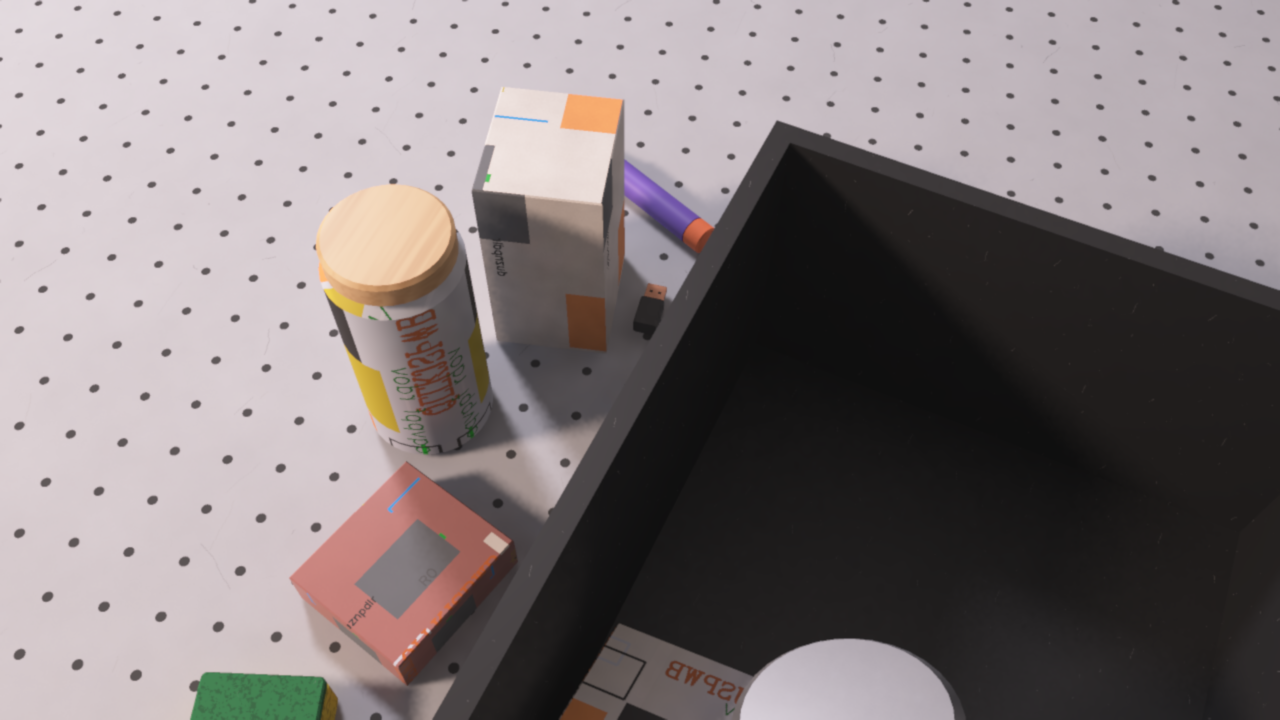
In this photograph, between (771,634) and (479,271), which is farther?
(479,271)

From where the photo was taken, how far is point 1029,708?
553 mm

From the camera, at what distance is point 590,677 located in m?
0.481

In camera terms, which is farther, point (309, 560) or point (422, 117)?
point (422, 117)

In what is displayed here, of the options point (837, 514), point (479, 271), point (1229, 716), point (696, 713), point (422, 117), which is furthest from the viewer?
point (422, 117)

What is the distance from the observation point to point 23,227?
0.718 m

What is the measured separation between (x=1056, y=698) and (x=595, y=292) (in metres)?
0.311

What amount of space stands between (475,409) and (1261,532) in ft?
1.340

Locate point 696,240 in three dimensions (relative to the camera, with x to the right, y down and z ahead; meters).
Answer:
(0.035, -0.073, 0.698)

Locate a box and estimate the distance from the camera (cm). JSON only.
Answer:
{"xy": [405, 571], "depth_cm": 56.3}

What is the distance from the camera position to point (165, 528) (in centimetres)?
60.5

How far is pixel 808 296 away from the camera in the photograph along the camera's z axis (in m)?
0.613

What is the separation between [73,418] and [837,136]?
505 mm

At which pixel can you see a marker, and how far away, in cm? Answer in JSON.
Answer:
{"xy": [666, 209], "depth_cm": 70.8}

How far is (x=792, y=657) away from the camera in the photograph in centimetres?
44.2

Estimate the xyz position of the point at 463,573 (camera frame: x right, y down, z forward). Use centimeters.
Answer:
(-8.7, 10.6, 56.3)

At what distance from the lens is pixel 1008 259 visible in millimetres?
526

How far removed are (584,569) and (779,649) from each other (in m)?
0.152

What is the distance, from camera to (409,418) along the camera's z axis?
0.592 meters
